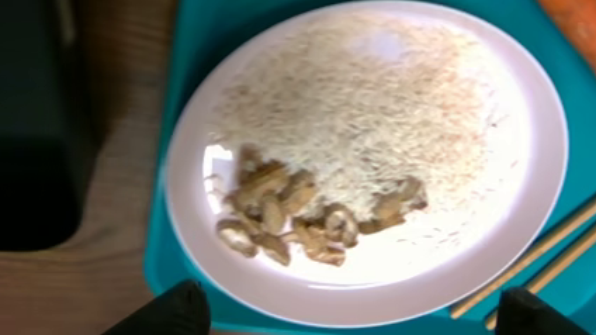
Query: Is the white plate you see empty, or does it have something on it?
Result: It has food on it.
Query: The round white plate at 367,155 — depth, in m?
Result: 0.204
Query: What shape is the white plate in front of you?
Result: The plate looks oval.
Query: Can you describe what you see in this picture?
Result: I see a white plate holding a spread of pale, rice-like grains and a cluster of brownish pieces, resting on a teal surface with two thin wooden sticks beside it and a black object off to the left.
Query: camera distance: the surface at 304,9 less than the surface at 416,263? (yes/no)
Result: yes
